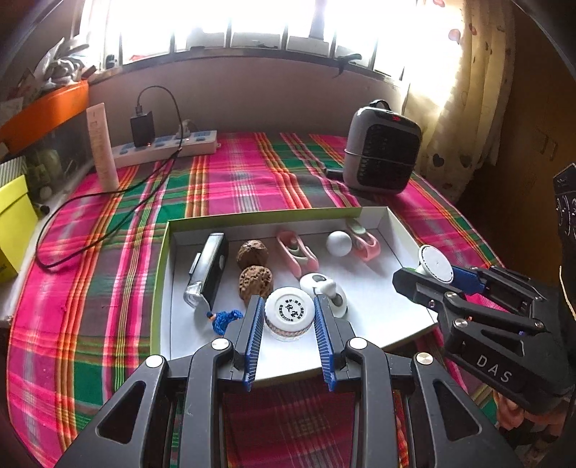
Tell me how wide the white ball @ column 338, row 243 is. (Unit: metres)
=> About 0.03 m across.
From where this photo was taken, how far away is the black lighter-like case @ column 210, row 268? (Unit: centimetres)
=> The depth is 17 cm.
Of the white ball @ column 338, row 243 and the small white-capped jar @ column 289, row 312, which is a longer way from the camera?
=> The white ball, I'd say.
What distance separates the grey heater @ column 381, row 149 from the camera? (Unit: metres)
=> About 0.28 m.
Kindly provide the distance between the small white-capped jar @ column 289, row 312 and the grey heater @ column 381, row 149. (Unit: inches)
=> It's about 11 in.
